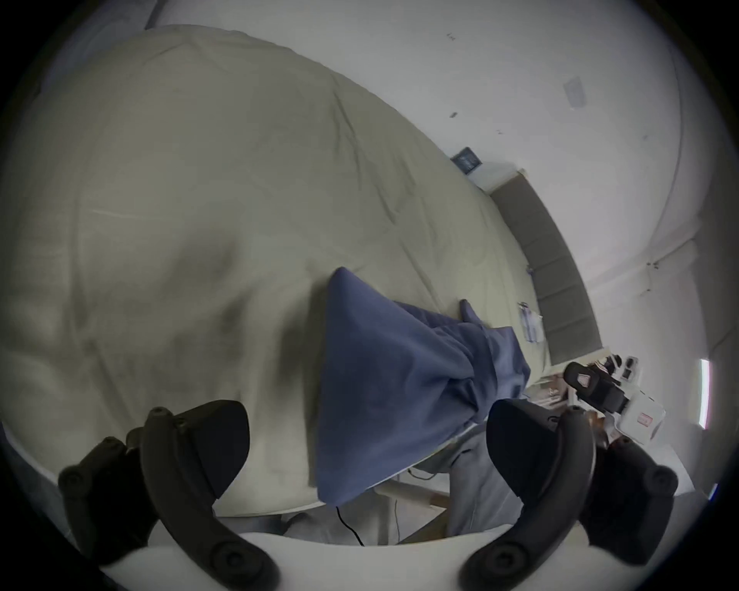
Does the surface at <230, 247> appear closer to the camera than the surface at <293, 216> in this picture? (yes/no) yes
What's nearer the camera in this picture, the surface at <475, 216> or the surface at <337, 151>? Reply in plain English. The surface at <337, 151>, I think.
Find the distance between the surface at <309, 450> and the surface at <475, 216>. Report lengths in inches. Reply in plain English. That's roughly 32.0 inches.
So how far away from us is the surface at <338, 145> in this picture in inches? Reply in plain English. About 11.1 inches.
Which of these two is further from the camera: the surface at <504, 409>, the surface at <309, 450>? Reply in plain English. The surface at <309, 450> is the farther one.
